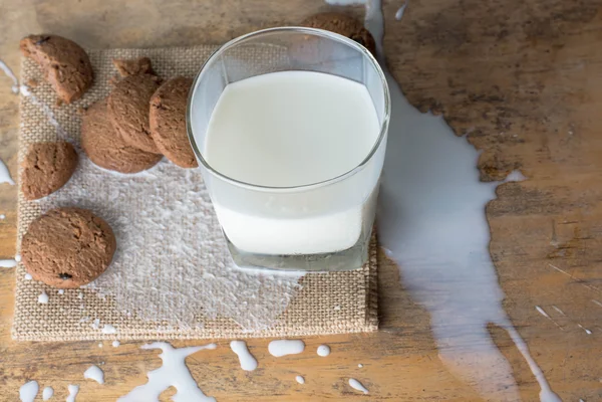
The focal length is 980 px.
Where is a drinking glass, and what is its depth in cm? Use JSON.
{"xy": [293, 208], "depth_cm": 40.2}
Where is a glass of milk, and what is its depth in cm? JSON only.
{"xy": [291, 146], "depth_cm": 41.7}
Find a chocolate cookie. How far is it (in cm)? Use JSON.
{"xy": [67, 247], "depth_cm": 48.7}
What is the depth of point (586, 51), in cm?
52.9
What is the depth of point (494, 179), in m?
0.51
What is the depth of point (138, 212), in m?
0.50
